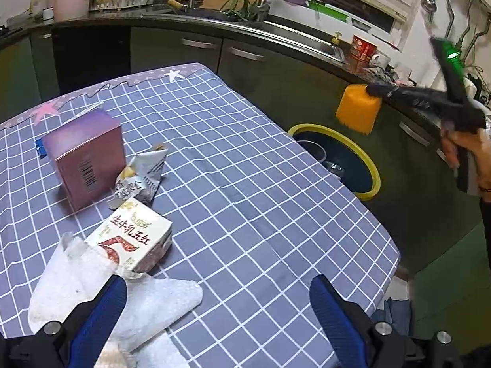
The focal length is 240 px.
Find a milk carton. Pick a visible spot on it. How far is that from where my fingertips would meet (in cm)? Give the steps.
Where the fingertips would meet: at (216, 276), depth ≈ 13.1 cm
Milk carton: at (132, 237), depth ≈ 19.9 cm
Forward = object depth - fingertip depth = 19.9 - 13.1 = 6.8 cm
Right of the fingertips ≈ -7.2 cm
Down from the fingertips ≈ -1.4 cm
Distance = sqrt(forward^2 + right^2 + down^2) = sqrt(6.8^2 + (-7.2)^2 + (-1.4)^2) = 10.0 cm
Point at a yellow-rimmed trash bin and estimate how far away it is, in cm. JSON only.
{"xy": [373, 175], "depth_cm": 46.8}
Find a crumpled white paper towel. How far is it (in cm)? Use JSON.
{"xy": [148, 321], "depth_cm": 17.5}
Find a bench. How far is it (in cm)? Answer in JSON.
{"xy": [259, 199], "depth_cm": 29.3}
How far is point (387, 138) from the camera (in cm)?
65.0
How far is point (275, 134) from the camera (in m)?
0.39
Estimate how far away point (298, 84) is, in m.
0.68
